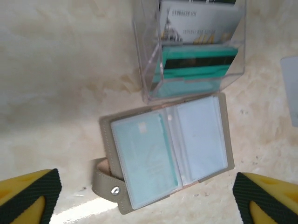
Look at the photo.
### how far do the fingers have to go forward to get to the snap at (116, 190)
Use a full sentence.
The gripper's remaining advance to be level with the snap at (116, 190) is 6.0 cm.

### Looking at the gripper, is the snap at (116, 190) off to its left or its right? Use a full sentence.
In this image, the snap at (116, 190) sits on the gripper's left.

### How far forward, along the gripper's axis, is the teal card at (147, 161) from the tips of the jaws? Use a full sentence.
Along the tool axis, the teal card at (147, 161) sits beyond the tool tip by 8.5 cm.

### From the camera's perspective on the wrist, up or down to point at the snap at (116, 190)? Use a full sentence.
From the wrist cam's viewpoint, getting the tool on the snap at (116, 190) means going down.

